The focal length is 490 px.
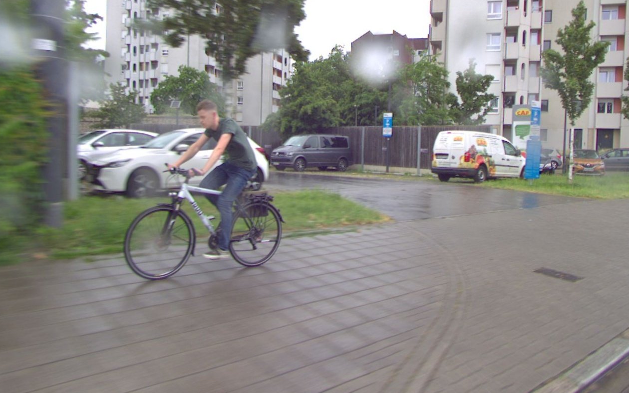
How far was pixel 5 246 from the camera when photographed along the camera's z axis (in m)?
5.32

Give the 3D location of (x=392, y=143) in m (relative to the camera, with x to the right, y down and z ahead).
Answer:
(4.22, -2.73, 26.46)

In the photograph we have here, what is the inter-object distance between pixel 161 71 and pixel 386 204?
72.9 meters

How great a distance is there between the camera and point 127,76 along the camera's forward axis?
7665 cm

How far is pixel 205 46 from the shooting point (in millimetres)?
8061

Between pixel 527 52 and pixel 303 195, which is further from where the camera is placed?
pixel 527 52

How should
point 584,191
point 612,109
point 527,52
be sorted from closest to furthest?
point 584,191
point 527,52
point 612,109

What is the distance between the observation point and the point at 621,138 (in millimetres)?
43547

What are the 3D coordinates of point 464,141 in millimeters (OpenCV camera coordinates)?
(5244, -1839, 17130)

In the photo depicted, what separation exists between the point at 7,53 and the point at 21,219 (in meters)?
1.83

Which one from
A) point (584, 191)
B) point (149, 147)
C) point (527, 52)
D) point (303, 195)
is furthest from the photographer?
point (527, 52)

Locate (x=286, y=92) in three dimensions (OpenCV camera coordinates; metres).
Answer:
(-1.66, -6.13, 29.70)

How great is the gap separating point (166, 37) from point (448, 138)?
11.9 metres

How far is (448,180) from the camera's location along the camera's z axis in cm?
1731

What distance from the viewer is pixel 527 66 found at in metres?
40.8

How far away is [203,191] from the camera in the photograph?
4988 millimetres

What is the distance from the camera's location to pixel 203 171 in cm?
471

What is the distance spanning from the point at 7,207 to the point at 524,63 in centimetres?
4421

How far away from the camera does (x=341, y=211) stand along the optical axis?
8941 millimetres

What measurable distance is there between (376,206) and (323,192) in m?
1.59

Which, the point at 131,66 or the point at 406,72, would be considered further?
the point at 131,66

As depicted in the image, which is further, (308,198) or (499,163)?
(499,163)

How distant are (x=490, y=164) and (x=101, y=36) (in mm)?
13144
